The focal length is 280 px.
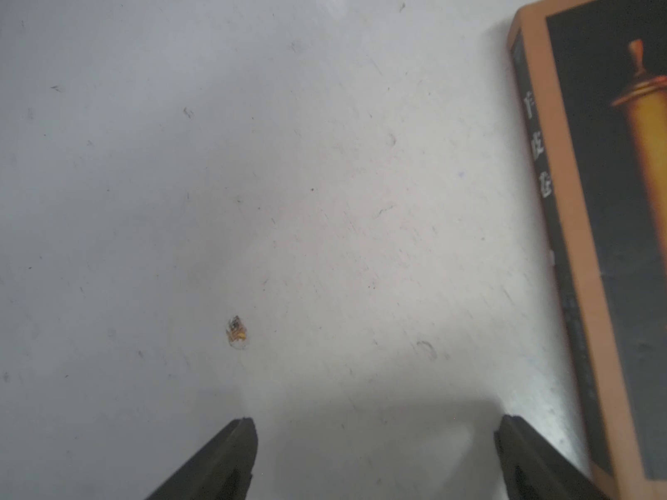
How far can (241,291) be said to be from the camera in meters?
0.12

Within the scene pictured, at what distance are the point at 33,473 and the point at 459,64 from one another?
9.65 inches

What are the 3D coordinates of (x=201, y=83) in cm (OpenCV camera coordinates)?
(-6.1, -7.2, 13.4)

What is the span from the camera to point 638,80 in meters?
0.09

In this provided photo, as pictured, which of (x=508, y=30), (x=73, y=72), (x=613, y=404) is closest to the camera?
(x=613, y=404)

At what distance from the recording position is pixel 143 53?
143mm

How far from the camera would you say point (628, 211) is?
0.282 feet

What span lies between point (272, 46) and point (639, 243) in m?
0.16

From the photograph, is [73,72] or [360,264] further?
[73,72]

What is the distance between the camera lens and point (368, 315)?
106 millimetres

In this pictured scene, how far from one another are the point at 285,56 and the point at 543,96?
4.08 inches

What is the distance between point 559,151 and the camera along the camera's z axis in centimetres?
9.3

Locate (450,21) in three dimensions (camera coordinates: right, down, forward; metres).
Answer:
(0.048, -0.087, 0.114)

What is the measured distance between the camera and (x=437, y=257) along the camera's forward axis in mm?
104

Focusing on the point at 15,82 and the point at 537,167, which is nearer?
the point at 537,167

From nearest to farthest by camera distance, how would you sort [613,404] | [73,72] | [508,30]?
[613,404] → [508,30] → [73,72]

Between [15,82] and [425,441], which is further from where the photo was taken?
[15,82]

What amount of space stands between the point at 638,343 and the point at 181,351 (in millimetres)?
163

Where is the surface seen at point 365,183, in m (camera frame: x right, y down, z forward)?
(0.013, -0.025, 0.113)

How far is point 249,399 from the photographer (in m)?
0.11

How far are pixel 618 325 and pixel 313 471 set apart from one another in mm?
114

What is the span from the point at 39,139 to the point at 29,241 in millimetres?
49

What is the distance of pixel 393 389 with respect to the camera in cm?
10.1
